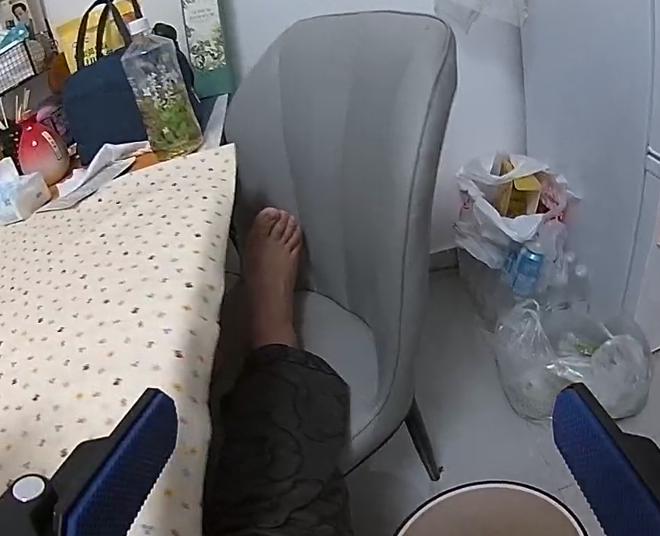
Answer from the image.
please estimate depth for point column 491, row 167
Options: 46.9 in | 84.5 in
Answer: 46.9 in
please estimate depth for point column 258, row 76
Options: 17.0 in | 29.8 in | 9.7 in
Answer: 29.8 in
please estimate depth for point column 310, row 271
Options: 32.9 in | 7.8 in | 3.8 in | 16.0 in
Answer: 32.9 in
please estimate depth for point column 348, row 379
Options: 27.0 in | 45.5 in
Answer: 27.0 in
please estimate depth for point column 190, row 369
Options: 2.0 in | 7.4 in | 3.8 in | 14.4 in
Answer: 14.4 in
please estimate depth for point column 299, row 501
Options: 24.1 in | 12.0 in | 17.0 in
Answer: 17.0 in
